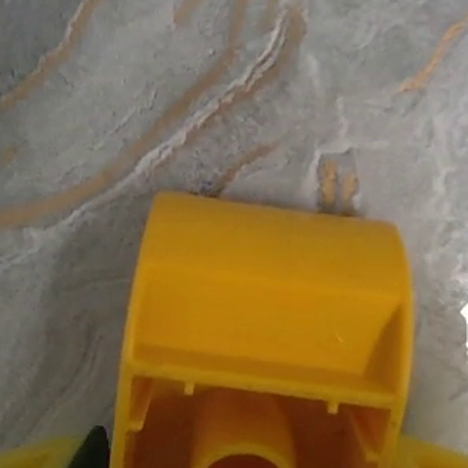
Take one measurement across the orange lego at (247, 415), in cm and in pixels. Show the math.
Real size ≈ 3.2 cm
Edge pixels: (118, 399), (395, 435)
Apparent size = √((395 − 118)² + (435 − 399)²) = 279 px
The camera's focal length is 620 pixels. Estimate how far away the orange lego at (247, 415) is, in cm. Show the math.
Distance from the camera = focal length × real size ÷ apparent size = 620 × 3.2 ÷ 279 = 7.1 cm
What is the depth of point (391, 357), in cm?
7.1
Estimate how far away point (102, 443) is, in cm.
8.8
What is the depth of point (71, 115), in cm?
8.5
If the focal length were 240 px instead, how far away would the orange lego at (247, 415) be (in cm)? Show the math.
Distance from the camera = focal length × real size ÷ apparent size = 240 × 3.2 ÷ 279 = 2.8 cm
